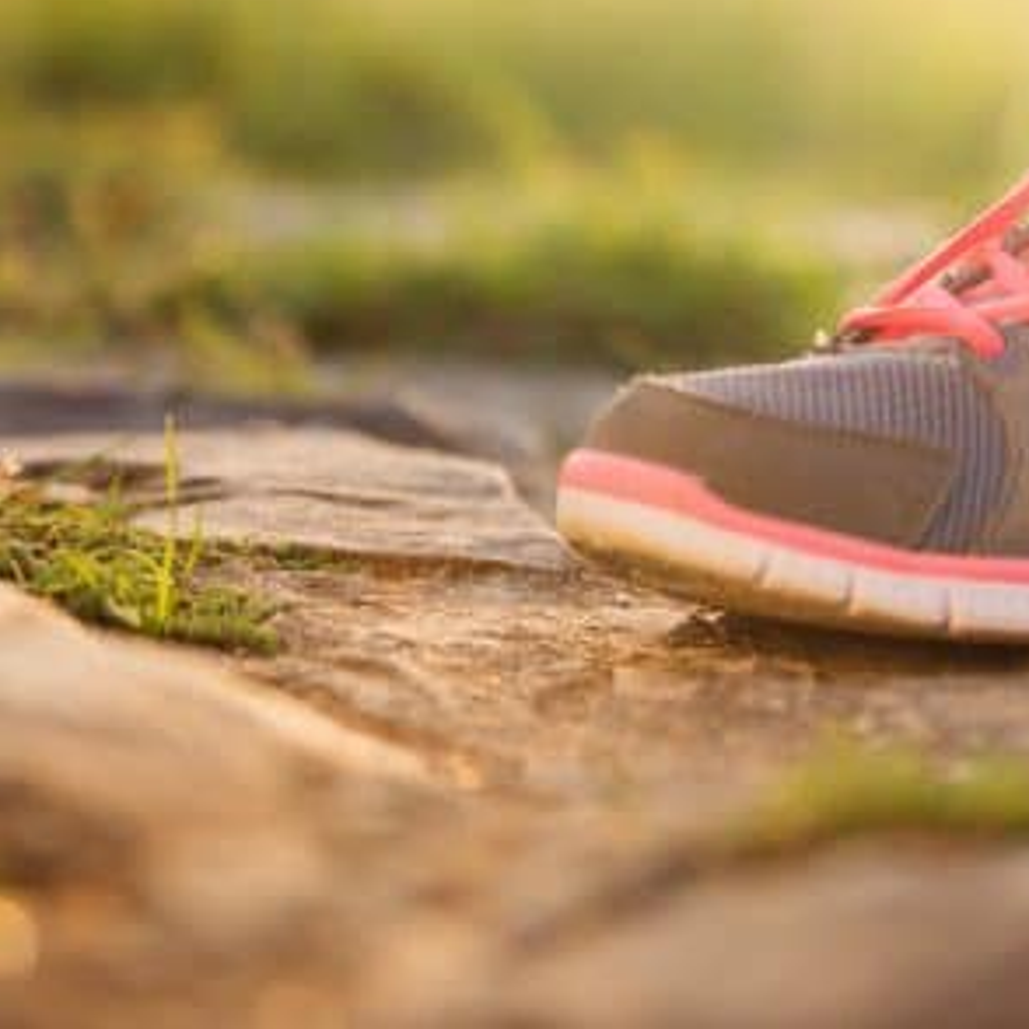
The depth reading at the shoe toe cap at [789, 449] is 87.0 centimeters.
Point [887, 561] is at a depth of 86.6 centimeters.
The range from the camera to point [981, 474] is 88.1 centimeters.
